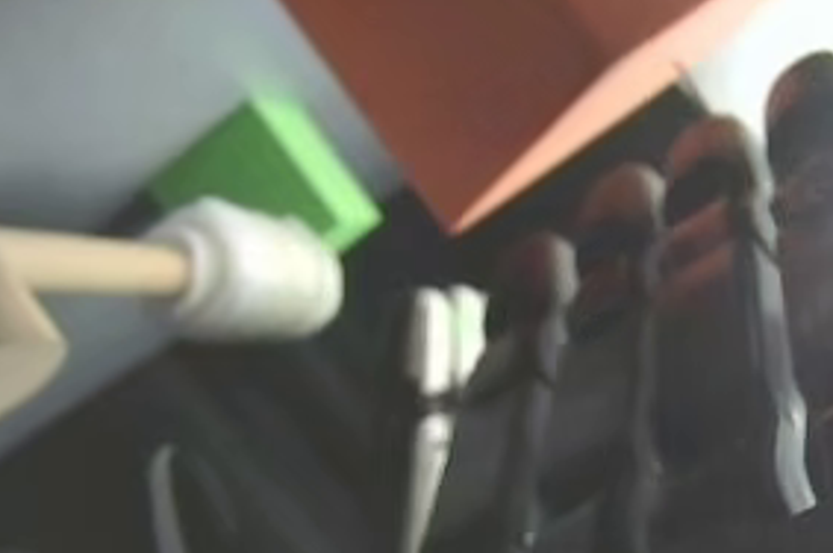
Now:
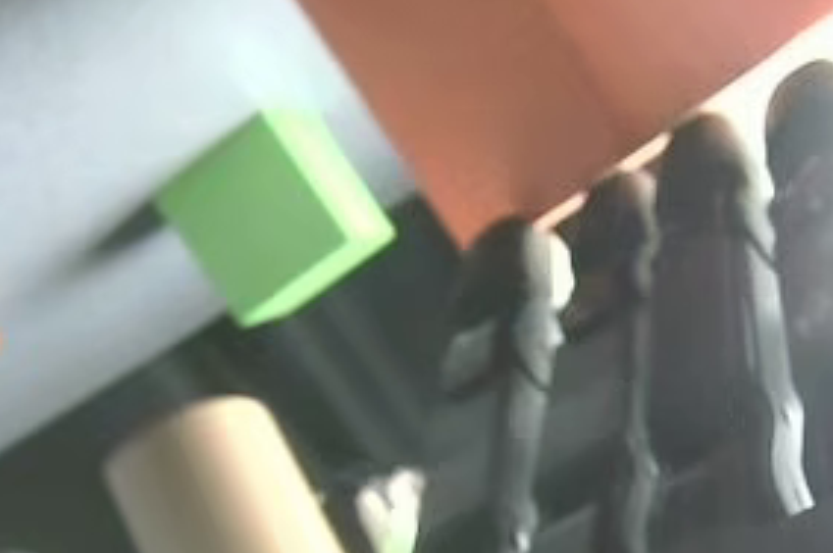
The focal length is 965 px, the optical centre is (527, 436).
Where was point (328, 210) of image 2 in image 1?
[318, 194]
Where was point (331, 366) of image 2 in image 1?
[328, 360]
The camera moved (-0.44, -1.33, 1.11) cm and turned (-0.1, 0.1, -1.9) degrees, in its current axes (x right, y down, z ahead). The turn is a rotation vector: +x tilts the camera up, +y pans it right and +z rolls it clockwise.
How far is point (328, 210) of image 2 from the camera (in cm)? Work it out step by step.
Match in image 1: (318, 194)
Lens distortion: small
Corrected for the turn = (318, 194) rotated by (0.1, -0.1, 1.9) degrees = (324, 185)
Shift in y = 185 − 210 = -25 px
Pixels from centre = 185 − 436 = -251 px
Depth = (focal length × move down − pixels from centre × move ahead) ÷ shift = (965 × (-1.33) − (-251) × 1.11) ÷ (-25) = (-1283.45 − (-278.61)) ÷ (-25) = -1004.84 ÷ (-25) = 40.2 cm
